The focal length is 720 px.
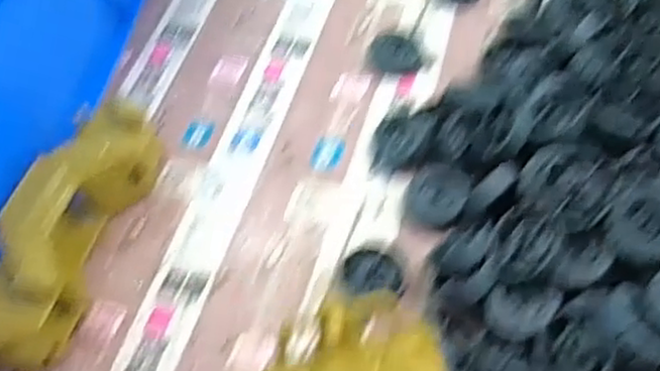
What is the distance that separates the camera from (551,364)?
0.359m

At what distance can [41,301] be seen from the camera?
420 mm

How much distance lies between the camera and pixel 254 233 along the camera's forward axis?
0.463 metres

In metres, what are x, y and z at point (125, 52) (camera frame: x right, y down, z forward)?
(-0.152, -0.101, 0.562)

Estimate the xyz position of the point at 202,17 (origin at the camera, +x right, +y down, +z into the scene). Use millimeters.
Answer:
(-99, -133, 575)

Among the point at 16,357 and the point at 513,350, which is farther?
the point at 16,357

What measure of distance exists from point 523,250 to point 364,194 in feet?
0.378

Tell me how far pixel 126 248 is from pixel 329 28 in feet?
0.689

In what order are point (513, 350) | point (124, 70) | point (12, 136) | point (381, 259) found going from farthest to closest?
point (124, 70) → point (12, 136) → point (381, 259) → point (513, 350)

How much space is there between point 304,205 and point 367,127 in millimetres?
68

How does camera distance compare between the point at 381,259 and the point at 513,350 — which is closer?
the point at 513,350

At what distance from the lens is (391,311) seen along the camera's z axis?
41.3 cm

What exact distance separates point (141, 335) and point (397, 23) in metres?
0.274

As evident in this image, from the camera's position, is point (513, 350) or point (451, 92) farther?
point (451, 92)

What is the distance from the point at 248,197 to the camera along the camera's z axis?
47.9 centimetres

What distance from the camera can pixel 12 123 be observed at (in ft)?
1.571

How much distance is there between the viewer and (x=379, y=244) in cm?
43.3

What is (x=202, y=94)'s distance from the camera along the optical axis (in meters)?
0.531

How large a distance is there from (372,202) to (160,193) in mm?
143

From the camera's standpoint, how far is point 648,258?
1.182 ft

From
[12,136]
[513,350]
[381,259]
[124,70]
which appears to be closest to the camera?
[513,350]

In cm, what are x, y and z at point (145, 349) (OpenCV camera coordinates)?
(-10.3, 9.3, 44.1)

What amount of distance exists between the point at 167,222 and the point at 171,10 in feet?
0.634
